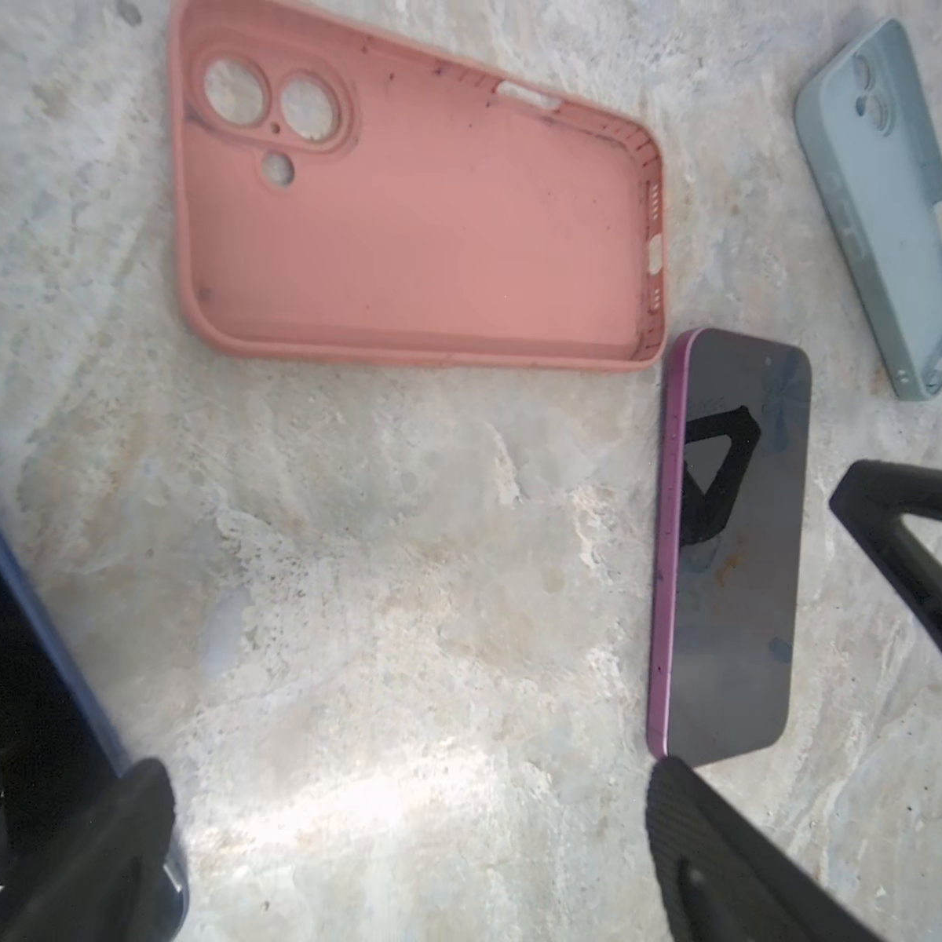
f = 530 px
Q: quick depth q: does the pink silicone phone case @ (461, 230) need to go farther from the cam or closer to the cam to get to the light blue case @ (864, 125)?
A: Farther
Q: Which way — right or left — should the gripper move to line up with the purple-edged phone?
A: Right
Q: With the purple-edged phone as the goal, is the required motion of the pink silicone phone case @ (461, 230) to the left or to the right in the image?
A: Right
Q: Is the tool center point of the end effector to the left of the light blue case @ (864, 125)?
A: Yes
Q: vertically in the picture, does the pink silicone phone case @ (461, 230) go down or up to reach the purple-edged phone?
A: Down
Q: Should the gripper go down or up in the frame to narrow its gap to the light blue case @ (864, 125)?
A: Up
